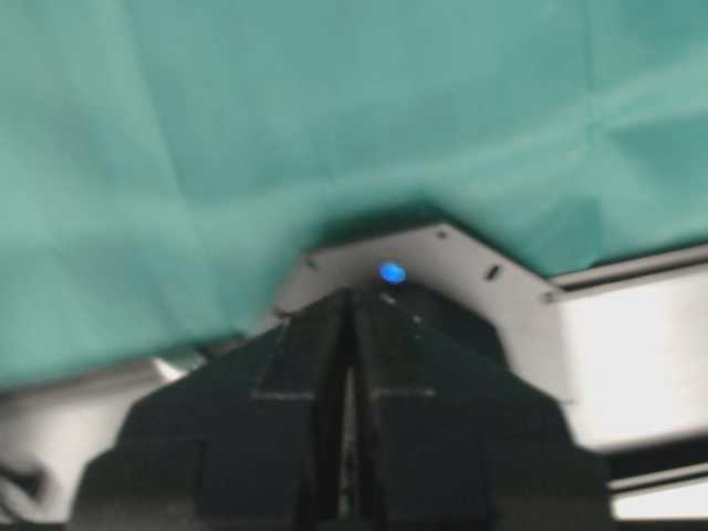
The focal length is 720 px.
Taking depth into account, the spot at (496, 93) and the spot at (113, 53) are 8.2 in apart.
From the lens, the spot at (113, 53) is about 15.3 in away.
Along the camera's viewing axis, the spot at (173, 84) is 15.6 in out.
The camera sees the spot at (31, 309) at a depth of 18.0 in.
Between the spot at (157, 105) and the spot at (677, 23), the distance is 11.2 in.
The range from the camera to the spot at (496, 93) is 15.6 in.
Along the camera's viewing axis, the spot at (677, 23) is 15.0 in out.
The distance from the spot at (173, 84) to the spot at (599, 28) is 9.1 in.
